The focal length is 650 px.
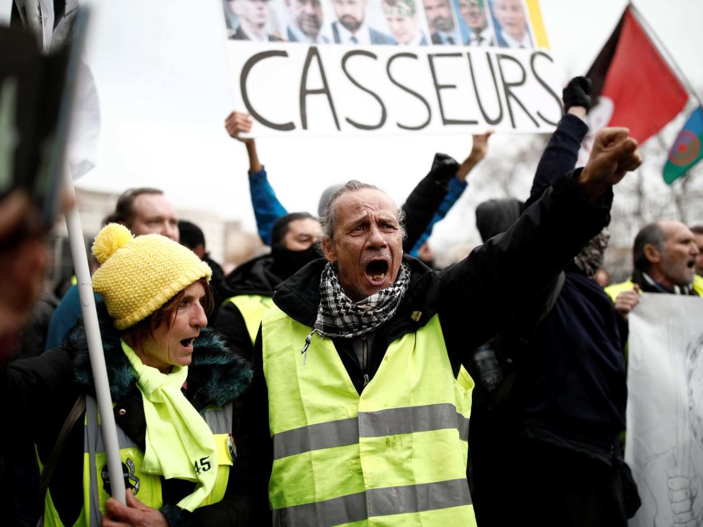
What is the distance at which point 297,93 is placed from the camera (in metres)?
3.69

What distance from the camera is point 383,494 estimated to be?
6.36 ft

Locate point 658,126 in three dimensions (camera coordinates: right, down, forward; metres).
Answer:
(2.35, -1.04, 4.96)

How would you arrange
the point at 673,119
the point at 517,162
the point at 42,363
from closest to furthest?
the point at 42,363 → the point at 673,119 → the point at 517,162

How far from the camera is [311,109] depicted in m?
3.70

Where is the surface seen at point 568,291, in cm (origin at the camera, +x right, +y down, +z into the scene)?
(106, 14, 318)

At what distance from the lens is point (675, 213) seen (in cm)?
2239

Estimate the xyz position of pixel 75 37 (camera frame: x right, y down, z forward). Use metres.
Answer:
(-0.28, -0.23, 0.68)

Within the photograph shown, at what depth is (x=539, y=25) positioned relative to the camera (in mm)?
4302

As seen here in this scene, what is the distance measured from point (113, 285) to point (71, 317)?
0.82 meters

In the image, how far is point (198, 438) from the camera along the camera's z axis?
2080mm

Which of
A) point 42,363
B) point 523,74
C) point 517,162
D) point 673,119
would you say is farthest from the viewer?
point 517,162

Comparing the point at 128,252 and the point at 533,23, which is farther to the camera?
the point at 533,23

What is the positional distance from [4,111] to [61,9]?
1845 mm

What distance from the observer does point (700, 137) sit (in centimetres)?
522

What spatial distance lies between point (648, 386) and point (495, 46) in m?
2.27

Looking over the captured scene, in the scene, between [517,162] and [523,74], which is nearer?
[523,74]

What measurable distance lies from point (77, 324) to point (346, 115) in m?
2.04

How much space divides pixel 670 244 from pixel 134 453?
3491mm

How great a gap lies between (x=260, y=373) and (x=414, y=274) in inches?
25.7

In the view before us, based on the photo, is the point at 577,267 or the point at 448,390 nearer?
the point at 448,390

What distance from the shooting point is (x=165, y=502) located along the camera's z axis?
2058 millimetres

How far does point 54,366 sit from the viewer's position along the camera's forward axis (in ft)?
6.64
